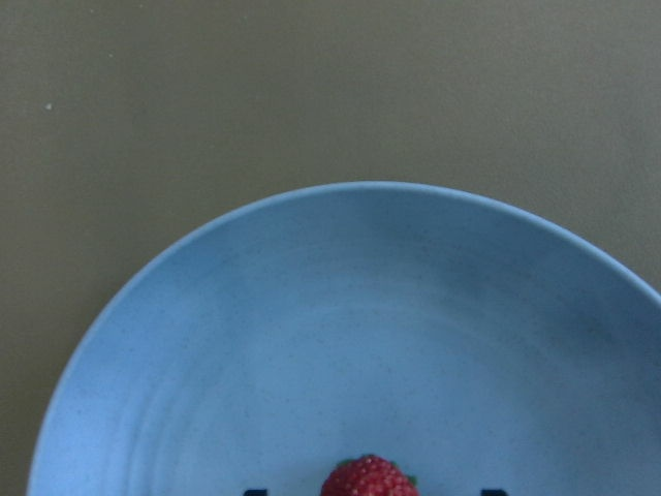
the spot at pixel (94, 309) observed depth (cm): 19.3
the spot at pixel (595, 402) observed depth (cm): 14.4
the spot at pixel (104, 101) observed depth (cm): 19.9
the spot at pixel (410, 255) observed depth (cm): 15.7
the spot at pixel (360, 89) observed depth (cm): 17.8
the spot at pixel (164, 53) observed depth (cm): 19.5
